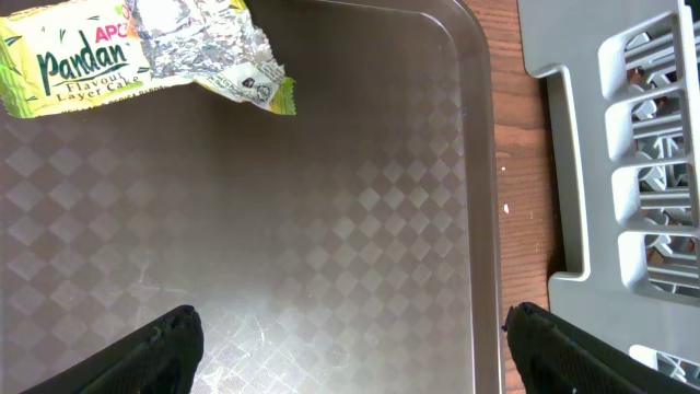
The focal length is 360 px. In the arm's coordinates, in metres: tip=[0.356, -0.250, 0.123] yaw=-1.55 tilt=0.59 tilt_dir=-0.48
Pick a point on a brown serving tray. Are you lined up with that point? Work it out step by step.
Brown serving tray: at (329, 220)
Spot straight below the gripper: (286, 263)
Gap right in the picture ≈ 0.027 m
Gap up in the picture ≈ 0.025 m
Picture right, in the arm's axes = (cos(yaw), sin(yaw)) = (cos(-1.55), sin(-1.55)) = (0.021, -1.000)
Picture up, in the arm's axes = (-sin(yaw), cos(yaw)) = (1.000, 0.021)
Move = gap right × picture right + gap up × picture up = 0.027 × (0.021, -1.000) + 0.025 × (1.000, 0.021) = (0.026, -0.026) m
Goal = tip + move = (0.356, -0.250) + (0.026, -0.026) = (0.382, -0.276) m
Length of the move = √(0.026² + (-0.026)²) = 0.037 m
Lined up (within 0.02 m)? 0.037 ≥ 0.02, so no
